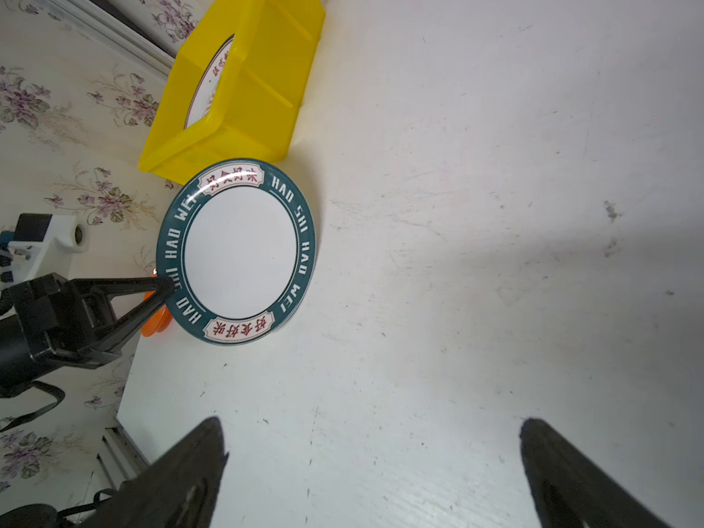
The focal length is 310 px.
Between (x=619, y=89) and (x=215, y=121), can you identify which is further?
(x=215, y=121)

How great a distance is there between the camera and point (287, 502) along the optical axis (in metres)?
0.25

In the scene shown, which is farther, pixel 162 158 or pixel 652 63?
pixel 162 158

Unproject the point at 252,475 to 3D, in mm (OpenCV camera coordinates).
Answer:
(-88, 178, 288)

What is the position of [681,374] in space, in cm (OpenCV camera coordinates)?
(13.1, 4.1, 11.7)

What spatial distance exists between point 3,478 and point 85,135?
58.3 centimetres

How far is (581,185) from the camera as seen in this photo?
157 millimetres

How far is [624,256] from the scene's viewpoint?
0.452 ft

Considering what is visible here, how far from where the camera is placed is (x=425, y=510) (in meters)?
0.17

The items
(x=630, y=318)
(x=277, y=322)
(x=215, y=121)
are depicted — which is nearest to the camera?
(x=630, y=318)

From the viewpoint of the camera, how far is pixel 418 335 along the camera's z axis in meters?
0.20

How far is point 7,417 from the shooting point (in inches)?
22.09

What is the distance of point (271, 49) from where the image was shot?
0.37m

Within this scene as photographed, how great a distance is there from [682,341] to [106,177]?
34.24 inches

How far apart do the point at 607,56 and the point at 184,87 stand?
2.258 feet

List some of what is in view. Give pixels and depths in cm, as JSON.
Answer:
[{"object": "yellow plastic bin", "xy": [256, 103], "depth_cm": 36.1}]

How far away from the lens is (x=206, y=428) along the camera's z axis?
93mm

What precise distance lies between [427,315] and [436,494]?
9.3 cm
